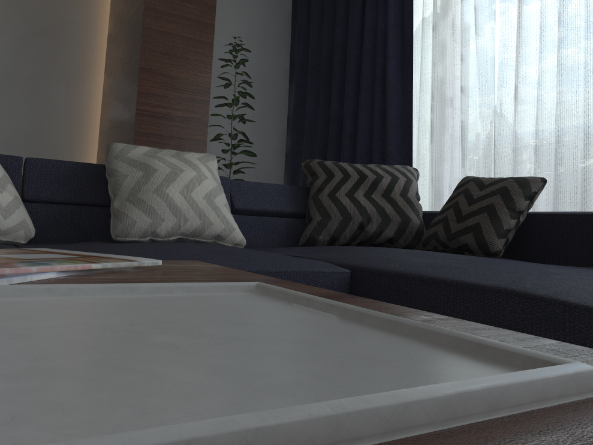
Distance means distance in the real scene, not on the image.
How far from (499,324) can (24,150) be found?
11.9 feet

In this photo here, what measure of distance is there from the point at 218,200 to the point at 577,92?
1849 millimetres

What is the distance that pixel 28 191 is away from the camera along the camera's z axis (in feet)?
6.21

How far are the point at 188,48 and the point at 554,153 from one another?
7.11 feet

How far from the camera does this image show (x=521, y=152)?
9.12 ft

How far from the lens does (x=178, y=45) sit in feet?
10.4

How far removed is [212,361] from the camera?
230 mm

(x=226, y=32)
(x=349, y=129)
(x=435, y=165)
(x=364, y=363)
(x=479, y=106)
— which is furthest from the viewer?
(x=226, y=32)

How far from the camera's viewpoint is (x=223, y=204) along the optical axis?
204 centimetres

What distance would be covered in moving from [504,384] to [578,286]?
109 centimetres

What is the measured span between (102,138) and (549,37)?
298 centimetres

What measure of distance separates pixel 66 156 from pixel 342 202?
2.51 metres

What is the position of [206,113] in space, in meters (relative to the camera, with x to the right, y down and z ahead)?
(-0.56, -0.68, 3.28)

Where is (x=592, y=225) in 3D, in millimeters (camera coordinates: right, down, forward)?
(1012, 10, 1826)

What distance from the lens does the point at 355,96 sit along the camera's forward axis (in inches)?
155

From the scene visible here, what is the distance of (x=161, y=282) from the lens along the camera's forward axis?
0.55 meters

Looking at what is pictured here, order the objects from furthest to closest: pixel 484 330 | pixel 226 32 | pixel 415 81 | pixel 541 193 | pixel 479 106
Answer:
pixel 226 32, pixel 415 81, pixel 479 106, pixel 541 193, pixel 484 330

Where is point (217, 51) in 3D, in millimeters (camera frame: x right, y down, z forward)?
(-677, -1460, 4411)

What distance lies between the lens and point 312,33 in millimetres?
4432

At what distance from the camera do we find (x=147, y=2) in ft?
10.0

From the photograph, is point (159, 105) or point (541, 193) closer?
point (541, 193)

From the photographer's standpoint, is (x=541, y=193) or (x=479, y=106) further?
(x=479, y=106)

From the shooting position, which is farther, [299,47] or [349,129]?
[299,47]
